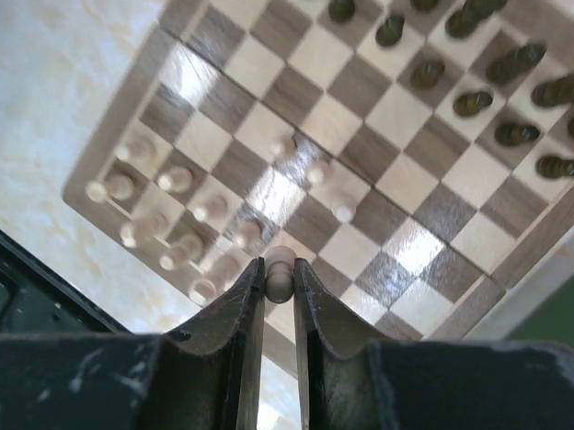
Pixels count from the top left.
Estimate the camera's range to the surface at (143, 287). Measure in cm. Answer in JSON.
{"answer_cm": 29.5}

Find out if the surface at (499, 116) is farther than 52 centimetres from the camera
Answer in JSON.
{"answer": false}

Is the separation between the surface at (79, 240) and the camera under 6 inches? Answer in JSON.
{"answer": false}

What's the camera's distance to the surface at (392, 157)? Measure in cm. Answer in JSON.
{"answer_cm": 22.7}

